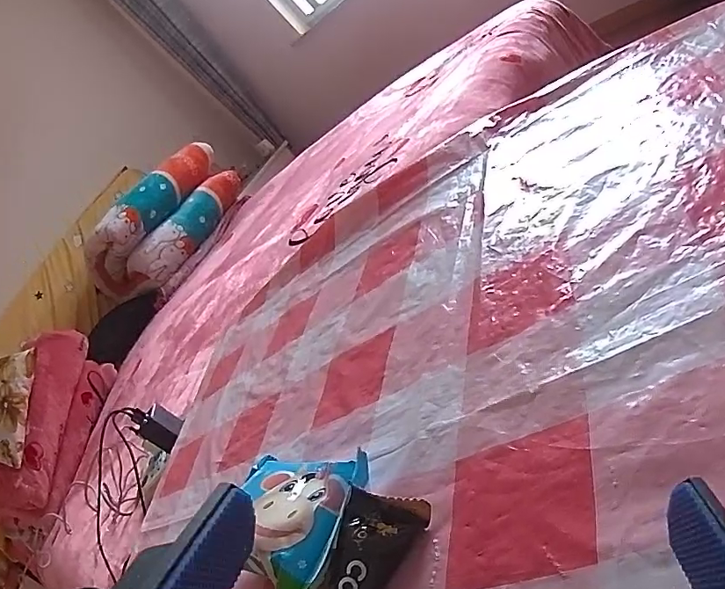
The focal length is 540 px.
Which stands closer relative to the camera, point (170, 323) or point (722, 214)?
point (722, 214)

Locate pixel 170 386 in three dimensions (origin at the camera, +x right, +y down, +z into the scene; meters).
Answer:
(-0.435, 0.193, 1.144)

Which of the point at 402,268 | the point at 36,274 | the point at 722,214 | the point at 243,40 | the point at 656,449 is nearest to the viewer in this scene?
the point at 656,449

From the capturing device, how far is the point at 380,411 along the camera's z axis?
0.27 m

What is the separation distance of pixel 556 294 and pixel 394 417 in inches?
3.77

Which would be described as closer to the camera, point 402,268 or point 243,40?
point 402,268

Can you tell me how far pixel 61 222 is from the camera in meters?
2.39

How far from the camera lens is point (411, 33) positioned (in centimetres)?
252.4

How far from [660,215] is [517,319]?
0.260 ft

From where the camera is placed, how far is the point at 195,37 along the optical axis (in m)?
2.83

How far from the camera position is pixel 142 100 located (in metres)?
2.88

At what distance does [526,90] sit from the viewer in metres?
0.95

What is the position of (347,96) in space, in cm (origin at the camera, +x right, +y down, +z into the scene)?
(-11.4, -110.0, 288.8)

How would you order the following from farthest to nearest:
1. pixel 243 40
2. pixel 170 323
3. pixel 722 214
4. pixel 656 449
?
pixel 243 40 > pixel 170 323 > pixel 722 214 > pixel 656 449

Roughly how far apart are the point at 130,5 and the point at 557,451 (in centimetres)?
347.6

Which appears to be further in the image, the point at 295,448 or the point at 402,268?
the point at 402,268

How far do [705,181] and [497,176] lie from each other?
0.549 feet

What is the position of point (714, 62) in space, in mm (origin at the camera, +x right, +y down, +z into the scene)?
(200, -145, 251)

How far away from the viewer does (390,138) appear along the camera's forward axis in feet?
3.66

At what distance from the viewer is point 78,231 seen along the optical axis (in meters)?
2.39

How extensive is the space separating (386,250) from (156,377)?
3.563ft

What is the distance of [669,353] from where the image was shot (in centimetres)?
15.7

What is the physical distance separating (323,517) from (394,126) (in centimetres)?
109.9
